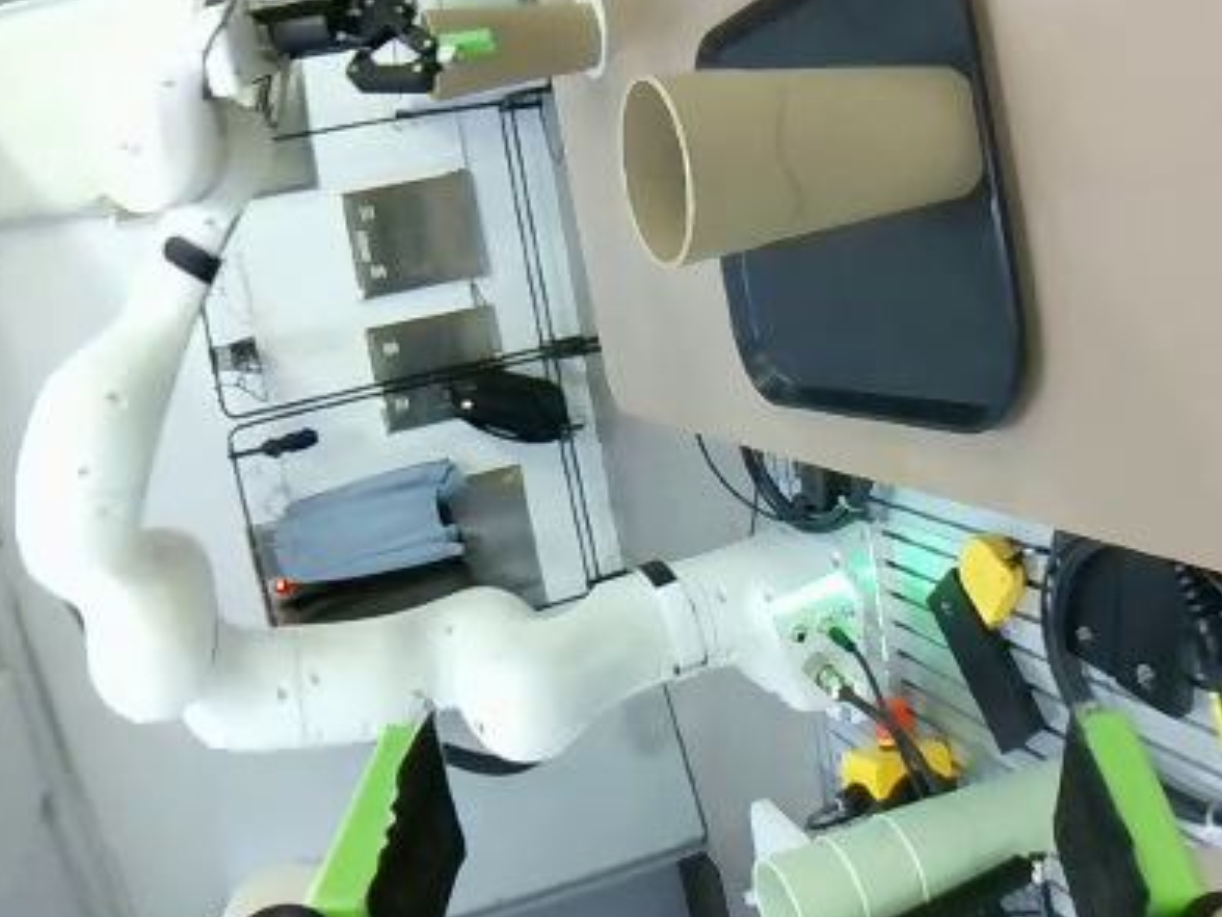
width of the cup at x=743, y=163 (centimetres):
7
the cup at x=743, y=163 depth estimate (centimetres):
46
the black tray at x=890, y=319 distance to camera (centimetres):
64
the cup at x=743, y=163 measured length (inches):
7
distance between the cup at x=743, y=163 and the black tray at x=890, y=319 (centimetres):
21
